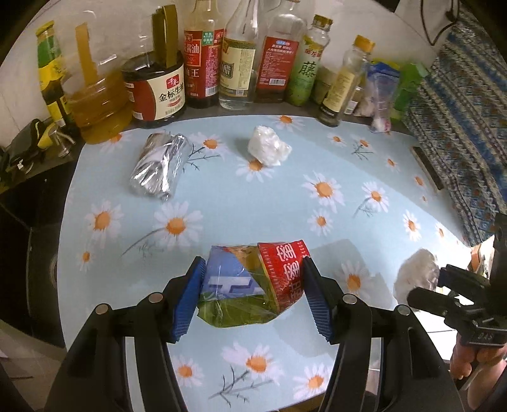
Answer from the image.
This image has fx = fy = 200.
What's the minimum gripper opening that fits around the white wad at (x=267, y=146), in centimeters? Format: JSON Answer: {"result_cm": 5.4}
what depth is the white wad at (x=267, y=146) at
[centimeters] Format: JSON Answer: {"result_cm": 23.5}
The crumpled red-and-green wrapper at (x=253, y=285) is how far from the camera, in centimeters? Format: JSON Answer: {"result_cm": 9.7}
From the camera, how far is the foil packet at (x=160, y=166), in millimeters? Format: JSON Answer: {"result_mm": 188}
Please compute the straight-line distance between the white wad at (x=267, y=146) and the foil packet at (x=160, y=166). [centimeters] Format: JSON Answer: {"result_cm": 13.0}
